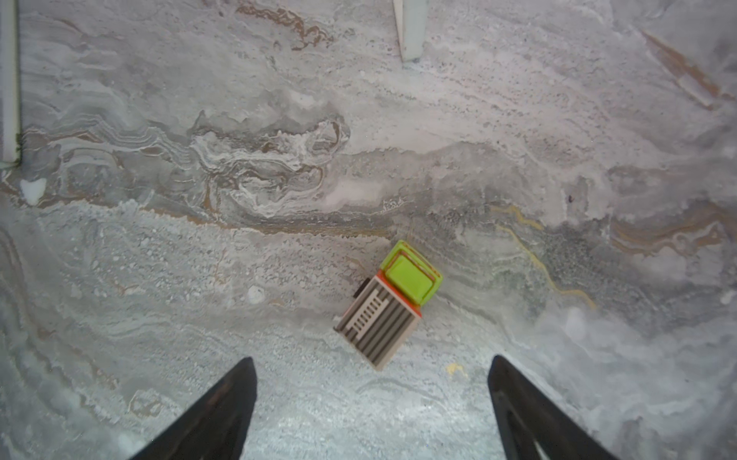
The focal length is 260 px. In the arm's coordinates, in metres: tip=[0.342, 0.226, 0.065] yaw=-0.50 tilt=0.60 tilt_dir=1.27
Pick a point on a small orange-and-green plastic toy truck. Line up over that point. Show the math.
Small orange-and-green plastic toy truck: pixel (380, 320)
Where the gripper would land: (375, 356)
Error right in the image ≈ 0.002 m
Error up in the image ≈ 0.013 m
Image right, in the arm's axes = (cos(yaw), sin(yaw)) = (cos(-0.50), sin(-0.50)) = (0.878, -0.479)
Image up, in the arm's axes = (-sin(yaw), cos(yaw)) = (0.479, 0.878)
Move = error right × image right + error up × image up = 0.002 × (0.878, -0.479) + 0.013 × (0.479, 0.878) = (0.008, 0.010) m
New position = tip + move = (0.342, 0.226) + (0.008, 0.010) = (0.350, 0.236) m
Distance to move = √(0.008² + 0.010²) = 0.013 m
Lined up already (within 0.02 m)? 0.013 < 0.02, so yes
